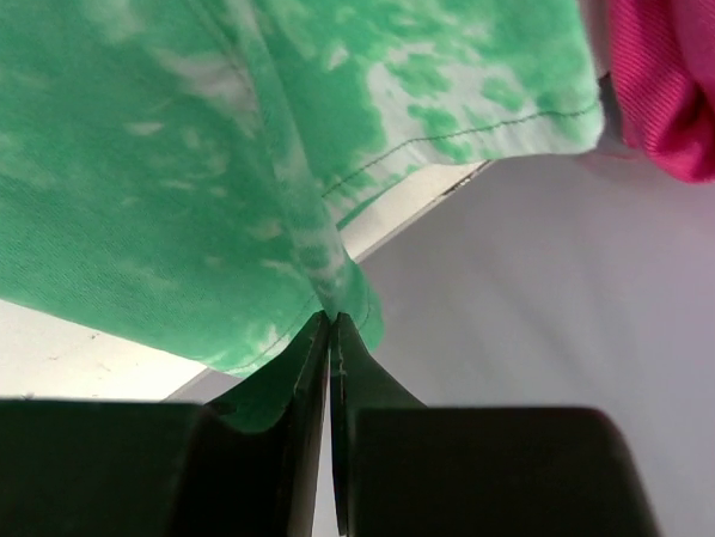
Does pixel (x=458, y=195) appear closer to the camera than pixel (x=362, y=14) in this picture? Reply YES or NO.

NO

Say the depth of pixel (x=98, y=205). In centimetres, please. A rough figure will do.

14 centimetres

How much farther into the scene does pixel (x=48, y=383) lie than pixel (x=541, y=130) (centimetres)? A rough figure will do.

6 centimetres

For this image, determine the depth of pixel (x=318, y=35). In centimetres, please. A rough figure will do.

13 centimetres

Find the distance between pixel (x=92, y=151) and the camera. In centimetres, please. A rough figure will do.

13 centimetres

Let me check the distance from pixel (x=98, y=205) to pixel (x=48, y=383). In centimetres, please. A rough figure will do.

10 centimetres

Determine the distance from pixel (x=92, y=151) to pixel (x=458, y=195). In centimetres, please. A rough figure will do.

14 centimetres

